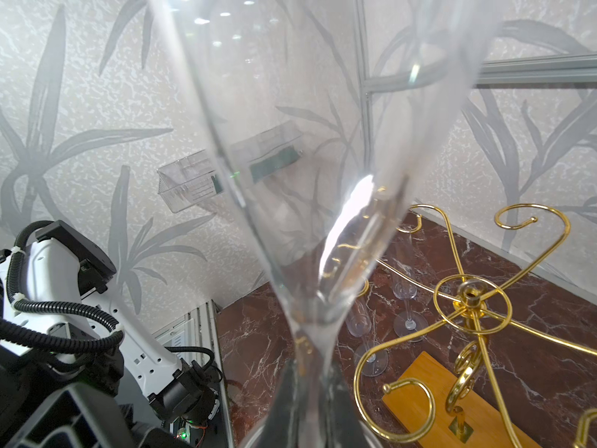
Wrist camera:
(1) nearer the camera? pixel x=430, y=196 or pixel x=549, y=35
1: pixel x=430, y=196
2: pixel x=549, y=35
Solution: 2: pixel x=549, y=35
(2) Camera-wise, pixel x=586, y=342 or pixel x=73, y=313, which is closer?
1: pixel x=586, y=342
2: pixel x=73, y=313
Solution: 2: pixel x=73, y=313
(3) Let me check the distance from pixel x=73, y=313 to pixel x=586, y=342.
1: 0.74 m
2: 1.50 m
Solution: 1: 0.74 m
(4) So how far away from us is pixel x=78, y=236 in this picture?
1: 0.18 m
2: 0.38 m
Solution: 2: 0.38 m
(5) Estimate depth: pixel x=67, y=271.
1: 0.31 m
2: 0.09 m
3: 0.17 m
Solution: 1: 0.31 m
